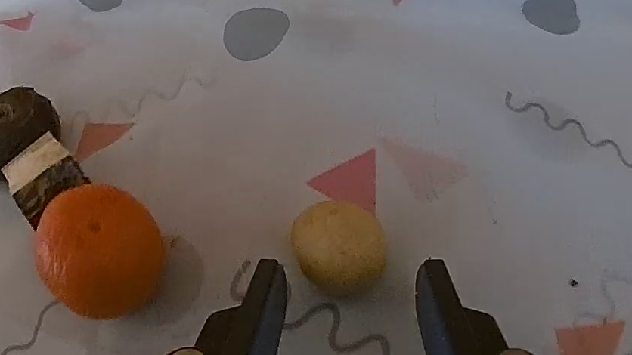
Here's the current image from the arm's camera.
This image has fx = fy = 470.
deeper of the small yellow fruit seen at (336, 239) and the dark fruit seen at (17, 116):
The dark fruit
